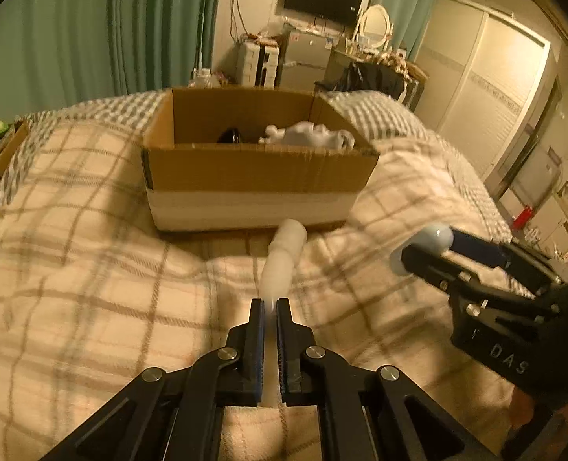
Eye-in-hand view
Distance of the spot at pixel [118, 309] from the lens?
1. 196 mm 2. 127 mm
2
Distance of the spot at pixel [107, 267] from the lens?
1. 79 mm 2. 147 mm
2
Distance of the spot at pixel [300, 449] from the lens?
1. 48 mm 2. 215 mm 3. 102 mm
3
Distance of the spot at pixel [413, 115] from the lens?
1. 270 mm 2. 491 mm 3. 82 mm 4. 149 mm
2
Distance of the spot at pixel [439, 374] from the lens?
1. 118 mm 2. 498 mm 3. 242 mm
1
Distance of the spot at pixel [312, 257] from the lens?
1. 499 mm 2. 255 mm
2
